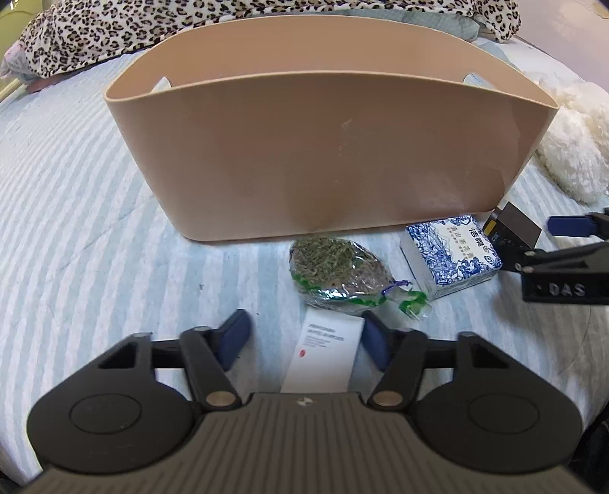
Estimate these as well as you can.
How far back from the lens is the spot at pixel column 312, row 436? 48 mm
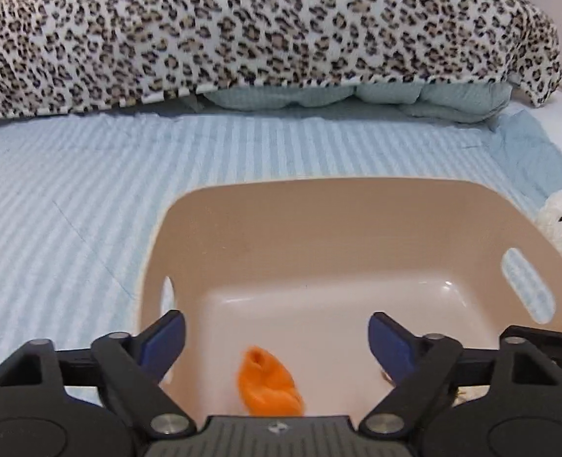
How far back from the lens is the spot at pixel column 144, row 34? 525 mm
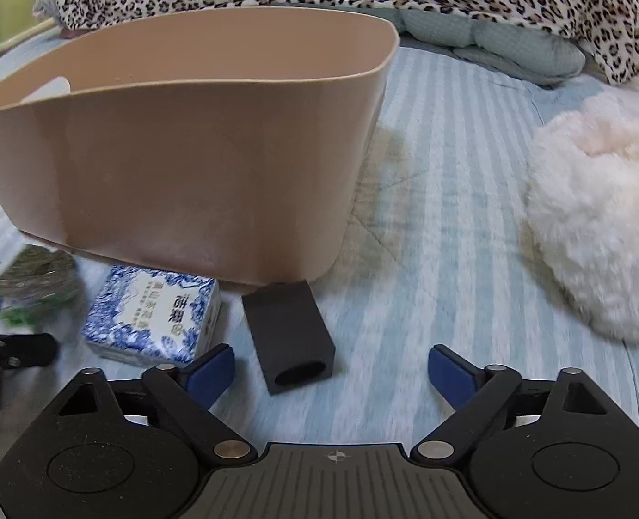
How far back from the lens is the spot at pixel column 576, row 79? 479 mm
